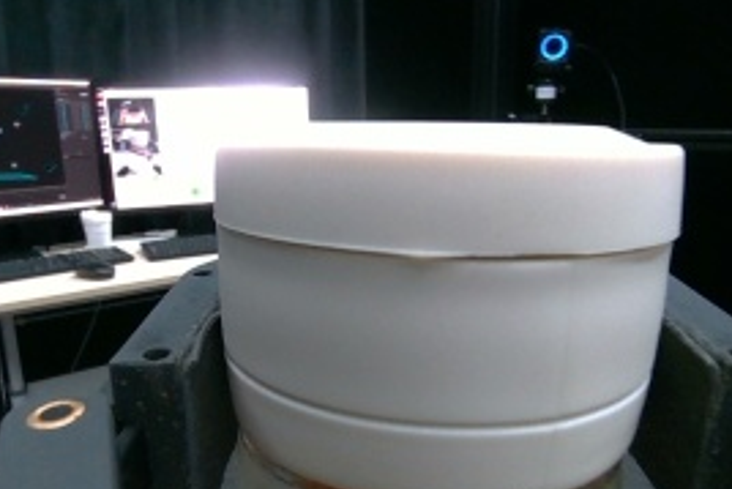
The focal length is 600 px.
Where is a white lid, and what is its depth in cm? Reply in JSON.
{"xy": [419, 189], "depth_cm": 5.7}
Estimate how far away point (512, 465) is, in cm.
6.5
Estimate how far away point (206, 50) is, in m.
1.894
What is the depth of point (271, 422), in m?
0.071
